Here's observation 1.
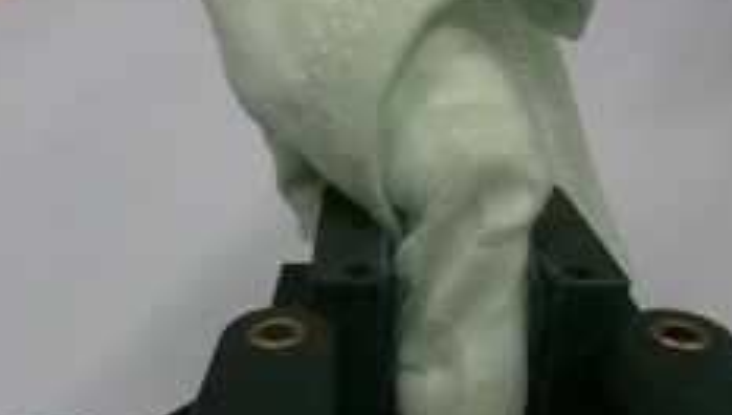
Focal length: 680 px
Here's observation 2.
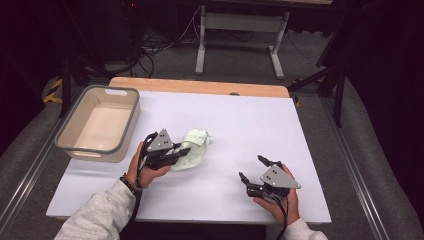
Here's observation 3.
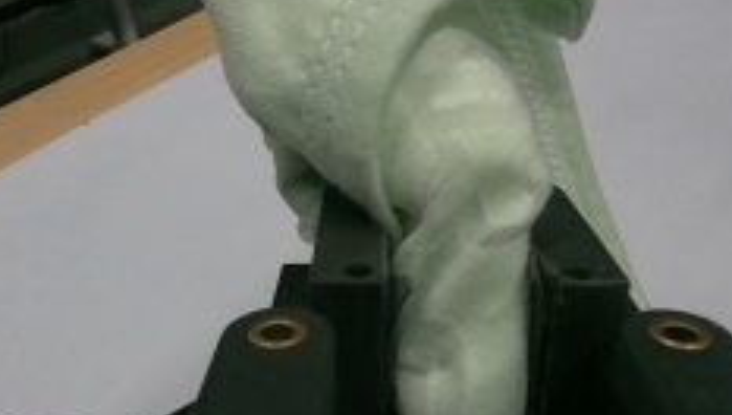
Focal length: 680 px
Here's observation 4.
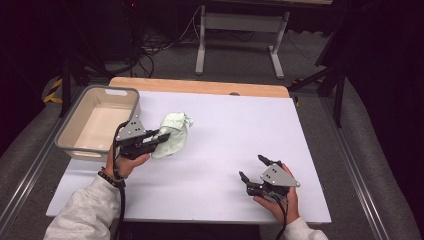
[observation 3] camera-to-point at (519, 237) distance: 8.8 centimetres
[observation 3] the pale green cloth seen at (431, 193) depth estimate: 9.0 centimetres
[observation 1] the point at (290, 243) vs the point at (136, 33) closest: The point at (290, 243)
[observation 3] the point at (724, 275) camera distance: 27.2 centimetres
